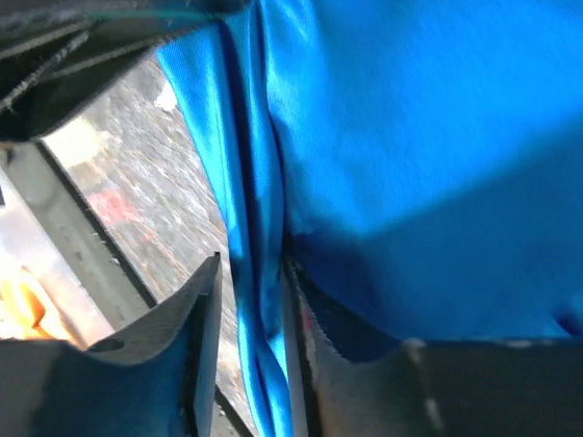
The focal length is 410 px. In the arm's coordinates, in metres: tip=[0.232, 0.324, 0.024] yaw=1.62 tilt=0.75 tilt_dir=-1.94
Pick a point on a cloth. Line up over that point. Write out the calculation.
Cloth: pixel (386, 116)
Spot straight below the gripper: (251, 266)
Offset right in the image ≈ 0.037 m
Offset up in the image ≈ 0.063 m
Image right, in the arm's axes = (cos(yaw), sin(yaw)) = (cos(1.62), sin(1.62)) = (-0.049, 0.999)
Image up, in the arm's axes = (-sin(yaw), cos(yaw)) = (-0.999, -0.049)
Move = offset right × image right + offset up × image up = 0.037 × (-0.049, 0.999) + 0.063 × (-0.999, -0.049) = (-0.065, 0.034) m
Goal = tip + move = (0.232, 0.324) + (-0.065, 0.034) = (0.167, 0.358) m
Distance to move = √((-0.065)² + 0.034²) = 0.073 m
Lined up to begin with (within 0.02 m)? 0.073 ≥ 0.02, so no
